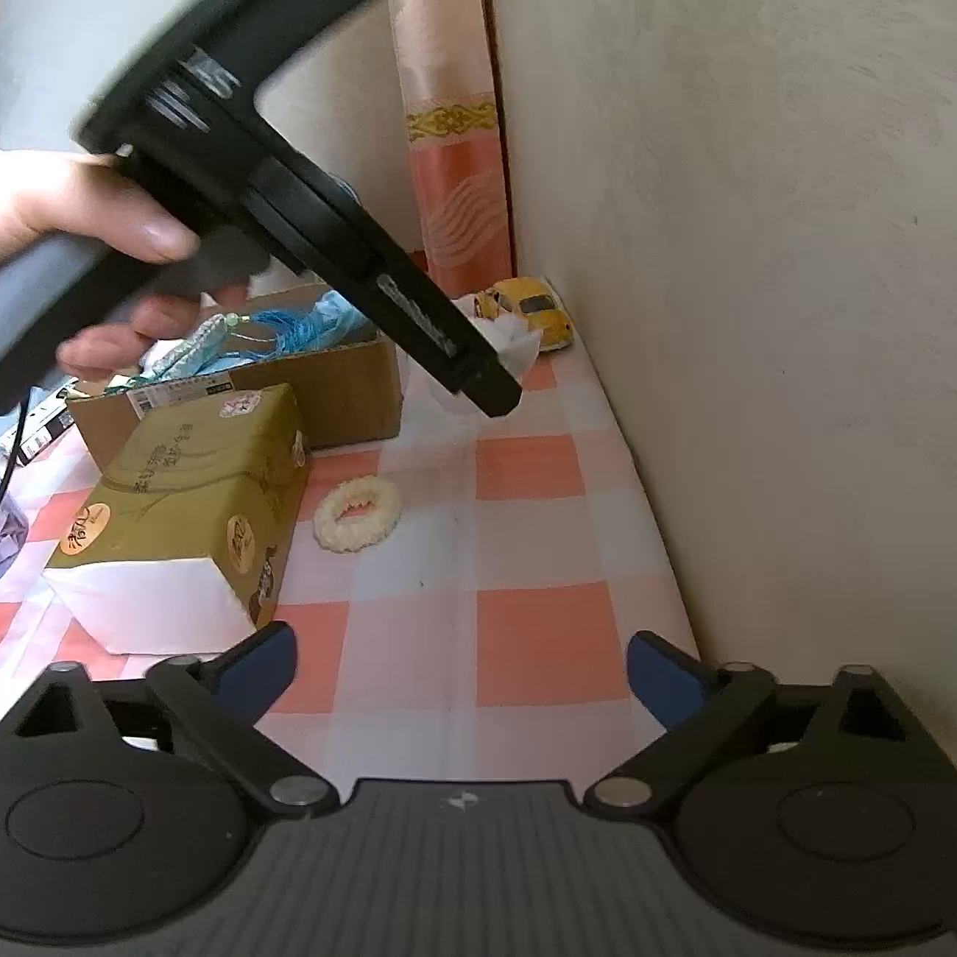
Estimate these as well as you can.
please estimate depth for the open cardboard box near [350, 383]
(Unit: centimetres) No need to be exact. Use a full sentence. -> The distance between the lens and the open cardboard box near [350, 383] is 30 centimetres.
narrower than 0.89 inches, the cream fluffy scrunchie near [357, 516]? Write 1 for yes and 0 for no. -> 0
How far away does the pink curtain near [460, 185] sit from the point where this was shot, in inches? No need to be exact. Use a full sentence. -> The distance from the camera to the pink curtain near [460, 185] is 30 inches.
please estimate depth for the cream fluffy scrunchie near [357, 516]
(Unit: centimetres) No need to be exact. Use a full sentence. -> Along the camera's viewing axis, the cream fluffy scrunchie near [357, 516] is 27 centimetres out.
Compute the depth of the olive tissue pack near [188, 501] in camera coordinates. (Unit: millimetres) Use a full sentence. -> From where the picture was taken, the olive tissue pack near [188, 501] is about 203 millimetres away.
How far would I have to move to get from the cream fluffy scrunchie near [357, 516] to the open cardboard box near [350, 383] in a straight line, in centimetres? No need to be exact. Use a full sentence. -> The straight-line distance between the cream fluffy scrunchie near [357, 516] and the open cardboard box near [350, 383] is 8 centimetres.
